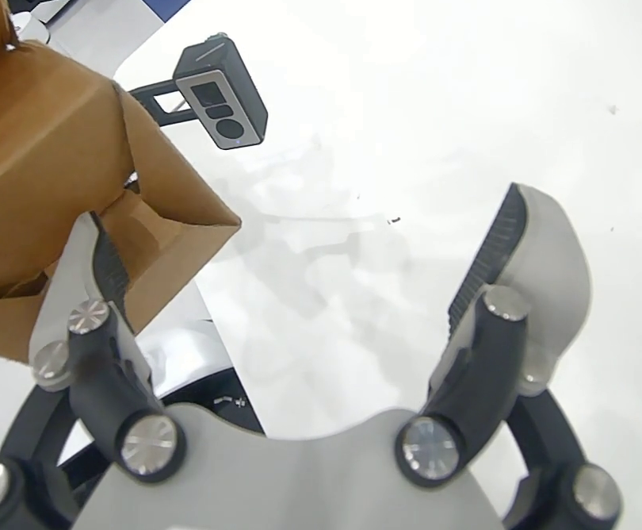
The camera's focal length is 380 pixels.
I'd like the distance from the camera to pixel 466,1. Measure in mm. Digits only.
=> 377
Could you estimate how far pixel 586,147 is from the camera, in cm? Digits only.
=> 32.5
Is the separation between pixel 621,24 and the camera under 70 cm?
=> yep
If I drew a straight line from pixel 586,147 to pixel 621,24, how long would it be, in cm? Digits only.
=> 13.4
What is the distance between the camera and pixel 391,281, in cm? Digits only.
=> 35.8
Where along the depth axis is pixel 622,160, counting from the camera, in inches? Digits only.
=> 12.4
